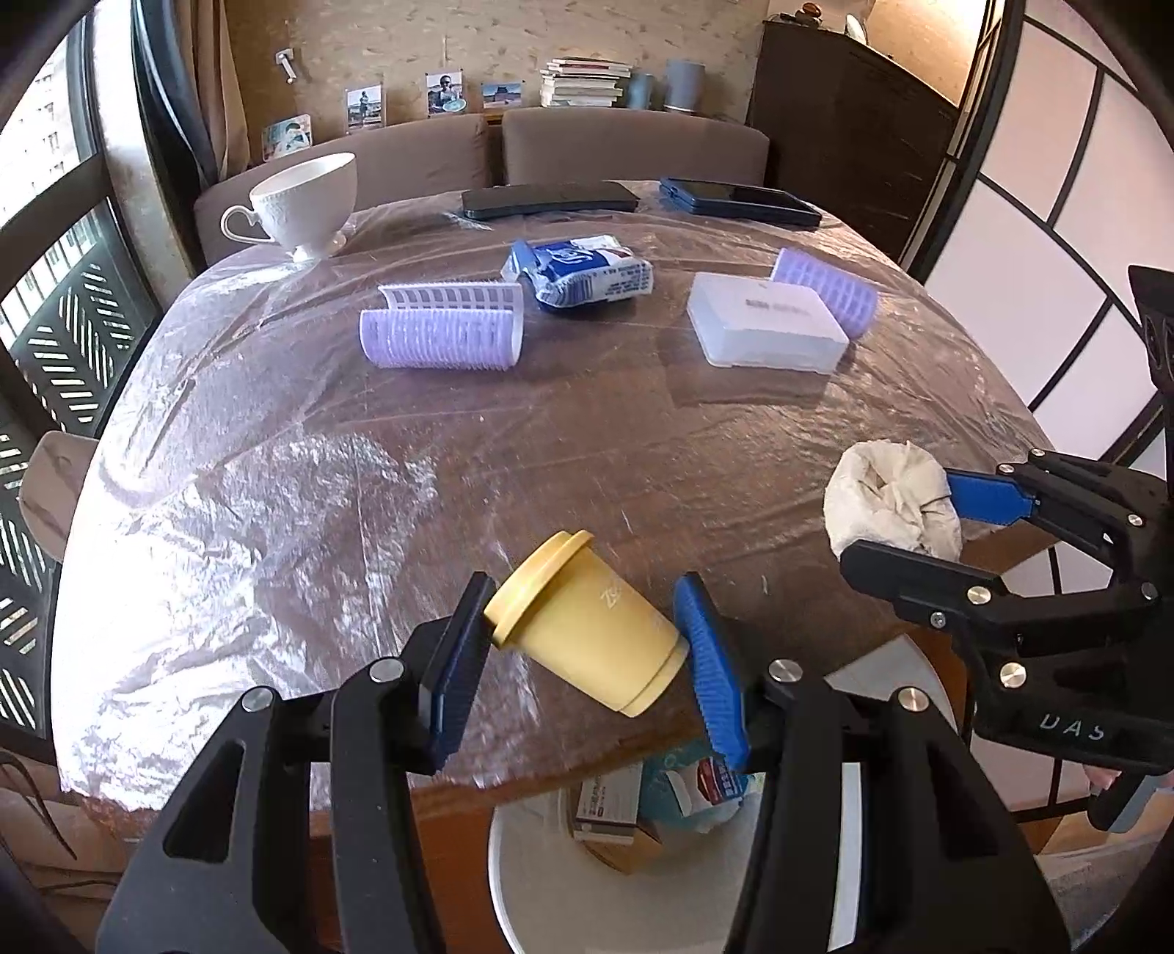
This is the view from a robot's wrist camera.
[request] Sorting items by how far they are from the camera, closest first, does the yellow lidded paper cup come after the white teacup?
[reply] No.
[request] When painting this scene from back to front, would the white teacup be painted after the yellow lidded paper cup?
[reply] No.
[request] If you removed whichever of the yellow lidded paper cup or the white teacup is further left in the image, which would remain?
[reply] The yellow lidded paper cup.
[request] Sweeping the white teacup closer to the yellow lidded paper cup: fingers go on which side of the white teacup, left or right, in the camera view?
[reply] Left.
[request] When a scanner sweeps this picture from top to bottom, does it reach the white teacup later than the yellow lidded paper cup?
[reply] No.
